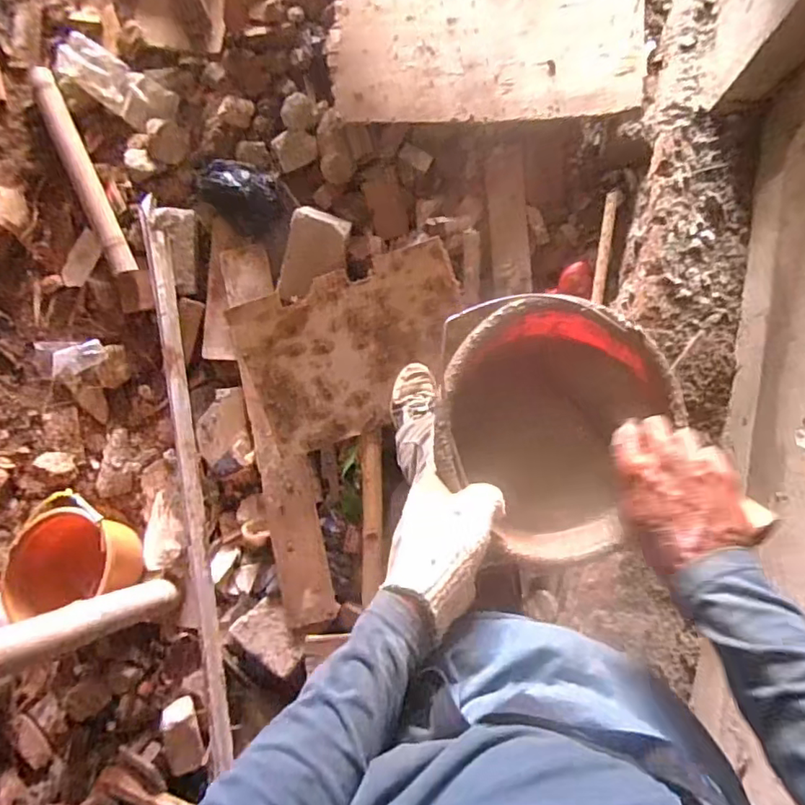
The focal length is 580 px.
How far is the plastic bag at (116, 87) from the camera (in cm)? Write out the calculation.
Opposite edges: (58, 44), (174, 118)
True span ≈ 33.7 cm
Span in pixels = √((174 − 58)² + (118 − 44)²) = 138 px
Depth = focal length × true span / span in pixels = 580 × 33.7 / 138 = 141.6 cm
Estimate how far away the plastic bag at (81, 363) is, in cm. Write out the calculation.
Opposite edges: (33, 357), (131, 366)
True span ≈ 24.6 cm
Span in pixels = √((131 − 33)² + (366 − 357)²) = 98 px
Depth = focal length × true span / span in pixels = 580 × 24.6 / 98 = 145.6 cm
